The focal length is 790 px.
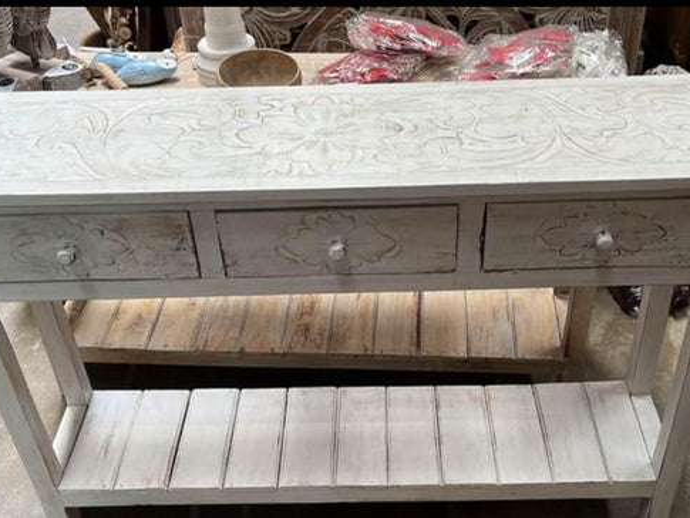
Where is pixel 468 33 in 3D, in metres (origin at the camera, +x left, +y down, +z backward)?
(-0.41, -0.74, -2.57)

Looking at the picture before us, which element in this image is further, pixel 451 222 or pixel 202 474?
pixel 202 474

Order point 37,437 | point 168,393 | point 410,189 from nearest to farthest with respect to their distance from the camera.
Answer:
point 410,189 < point 37,437 < point 168,393

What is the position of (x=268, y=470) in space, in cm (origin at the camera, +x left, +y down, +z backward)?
(15, 40, -151)

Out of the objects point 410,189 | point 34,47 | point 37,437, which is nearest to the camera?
point 410,189

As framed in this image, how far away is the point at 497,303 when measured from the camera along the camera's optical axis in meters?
1.91

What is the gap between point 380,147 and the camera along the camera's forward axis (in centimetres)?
114

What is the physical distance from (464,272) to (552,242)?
5.3 inches

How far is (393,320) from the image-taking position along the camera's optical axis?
6.17ft

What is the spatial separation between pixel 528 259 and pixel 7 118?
0.83 metres

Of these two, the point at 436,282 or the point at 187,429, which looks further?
the point at 187,429

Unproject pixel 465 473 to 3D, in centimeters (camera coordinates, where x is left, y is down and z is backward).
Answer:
(-23, 41, -148)

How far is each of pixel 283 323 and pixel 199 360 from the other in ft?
0.69

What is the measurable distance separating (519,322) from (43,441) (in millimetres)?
1057

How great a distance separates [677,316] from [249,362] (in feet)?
3.90

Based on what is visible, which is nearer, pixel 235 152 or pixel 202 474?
pixel 235 152

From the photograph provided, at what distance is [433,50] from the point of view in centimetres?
194

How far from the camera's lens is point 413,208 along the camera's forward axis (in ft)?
3.59

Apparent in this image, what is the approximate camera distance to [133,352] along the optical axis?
5.98 feet

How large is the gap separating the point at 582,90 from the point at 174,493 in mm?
1035

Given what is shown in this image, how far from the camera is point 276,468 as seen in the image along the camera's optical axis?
1.51 meters

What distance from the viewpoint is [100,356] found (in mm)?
1839

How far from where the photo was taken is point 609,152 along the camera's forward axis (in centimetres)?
111
